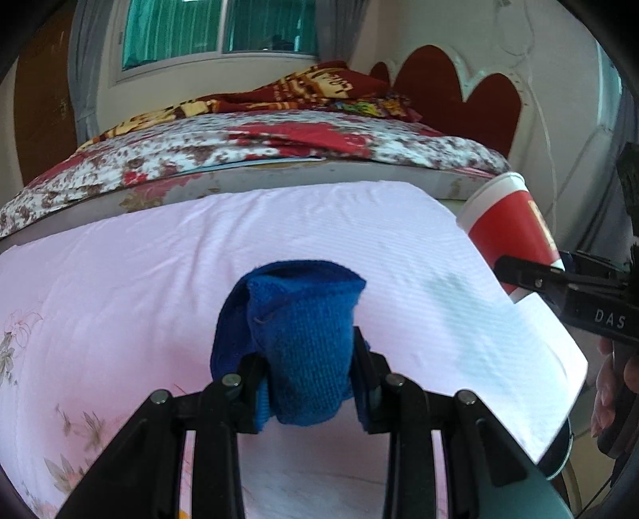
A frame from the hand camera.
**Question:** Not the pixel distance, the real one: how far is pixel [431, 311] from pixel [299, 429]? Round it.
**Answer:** 17 centimeters

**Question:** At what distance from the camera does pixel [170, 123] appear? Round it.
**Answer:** 74 centimeters

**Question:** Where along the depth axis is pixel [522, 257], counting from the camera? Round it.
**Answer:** 12 centimeters

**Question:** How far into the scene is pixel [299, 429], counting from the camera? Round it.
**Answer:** 15 centimeters

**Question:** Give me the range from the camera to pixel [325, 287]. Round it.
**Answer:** 8 centimeters

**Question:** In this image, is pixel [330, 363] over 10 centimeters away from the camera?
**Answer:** nope

